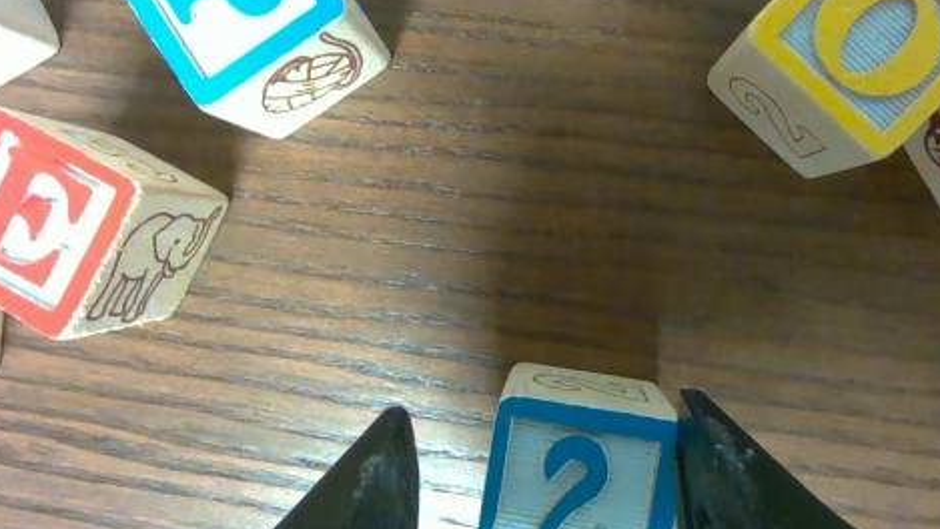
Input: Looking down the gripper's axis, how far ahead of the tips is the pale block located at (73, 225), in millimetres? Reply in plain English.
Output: To be level with the pale block located at (73, 225), the gripper must still advance 23 millimetres.
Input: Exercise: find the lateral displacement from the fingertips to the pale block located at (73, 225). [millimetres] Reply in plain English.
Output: The arm's lateral step to align the jaws with the pale block located at (73, 225) is 74 millimetres to the left.
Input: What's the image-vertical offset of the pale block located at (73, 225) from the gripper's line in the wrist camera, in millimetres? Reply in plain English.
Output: In end-effector coordinates, the vertical delta from the gripper's pointing axis to the pale block located at (73, 225) is 27 millimetres up.
